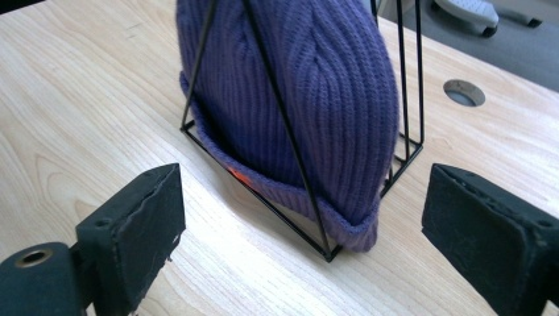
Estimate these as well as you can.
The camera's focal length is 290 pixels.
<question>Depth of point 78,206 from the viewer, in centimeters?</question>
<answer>Depth: 24.0 cm.</answer>
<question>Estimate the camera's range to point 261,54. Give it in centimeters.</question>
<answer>Point 261,54 sits about 16.3 cm away.</answer>
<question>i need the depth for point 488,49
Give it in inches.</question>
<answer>Roughly 58.7 in from the viewpoint.</answer>
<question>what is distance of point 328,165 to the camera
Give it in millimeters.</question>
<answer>Point 328,165 sits about 163 mm away.</answer>
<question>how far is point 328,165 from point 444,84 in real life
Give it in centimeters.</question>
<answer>roughly 28.3 cm</answer>
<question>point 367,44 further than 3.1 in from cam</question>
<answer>Yep</answer>
